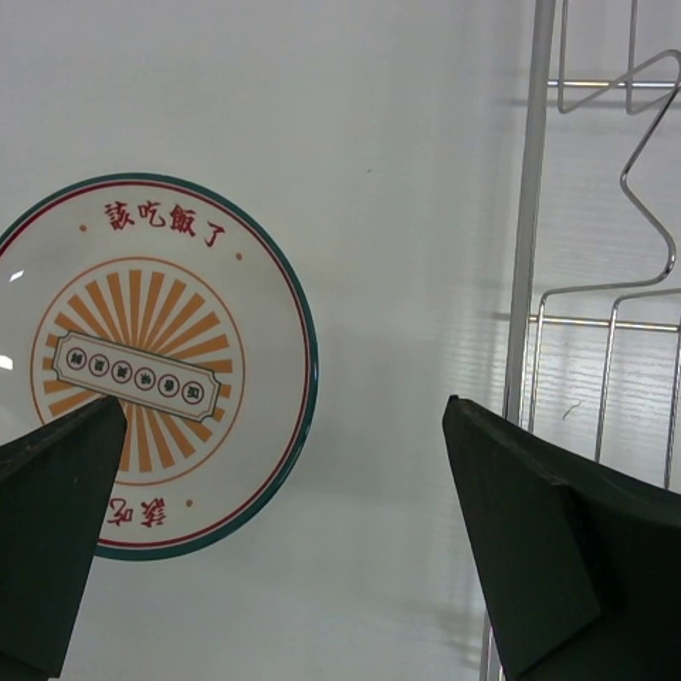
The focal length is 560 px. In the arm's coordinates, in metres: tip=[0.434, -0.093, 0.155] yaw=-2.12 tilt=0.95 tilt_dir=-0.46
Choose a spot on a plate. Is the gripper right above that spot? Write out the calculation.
Plate: pixel (135, 287)
Spot straight below the gripper: (327, 394)
Offset right in the image ≈ -0.103 m
Offset up in the image ≈ 0.059 m
Image right, in the arm's axes = (cos(yaw), sin(yaw)) = (cos(-2.12), sin(-2.12)) = (-0.522, -0.853)
Image up, in the arm's axes = (-sin(yaw), cos(yaw)) = (0.853, -0.522)
Move = offset right * image right + offset up * image up = -0.103 * (-0.522, -0.853) + 0.059 * (0.853, -0.522) = (0.104, 0.057) m
Target = tip + move = (0.434, -0.093) + (0.104, 0.057) = (0.538, -0.036) m
Length of the move = sqrt(0.104^2 + 0.057^2) = 0.119 m
Lined up (within 0.02 m)? 0.119 >= 0.02, so no
